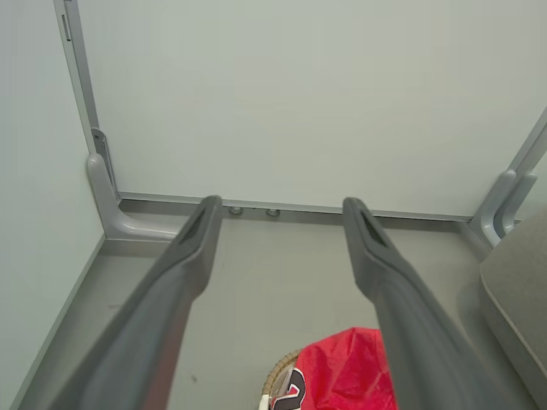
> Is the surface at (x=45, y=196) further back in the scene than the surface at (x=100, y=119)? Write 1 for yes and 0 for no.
0
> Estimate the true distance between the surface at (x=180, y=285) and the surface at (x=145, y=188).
26.9 inches
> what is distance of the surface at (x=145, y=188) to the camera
27.4 inches
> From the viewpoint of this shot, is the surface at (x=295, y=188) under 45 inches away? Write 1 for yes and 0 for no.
1
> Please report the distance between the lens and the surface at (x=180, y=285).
2.9 inches
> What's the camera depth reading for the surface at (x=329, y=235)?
31.7 inches
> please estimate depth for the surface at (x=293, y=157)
26.5 inches
